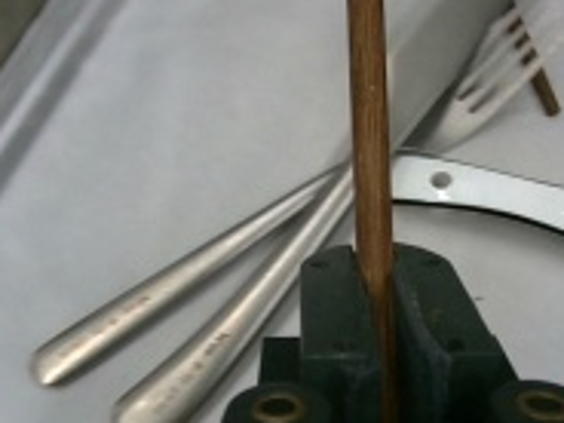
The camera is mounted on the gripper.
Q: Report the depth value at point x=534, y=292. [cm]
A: ~19.8 centimeters.
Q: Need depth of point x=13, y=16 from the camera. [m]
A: ~0.225 meters.
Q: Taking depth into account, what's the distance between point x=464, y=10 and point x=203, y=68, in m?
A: ~0.089 meters.
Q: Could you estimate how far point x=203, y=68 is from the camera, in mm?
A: ~232 millimeters.
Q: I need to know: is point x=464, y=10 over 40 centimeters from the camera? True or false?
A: False.
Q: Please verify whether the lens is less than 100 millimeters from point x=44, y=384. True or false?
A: False.
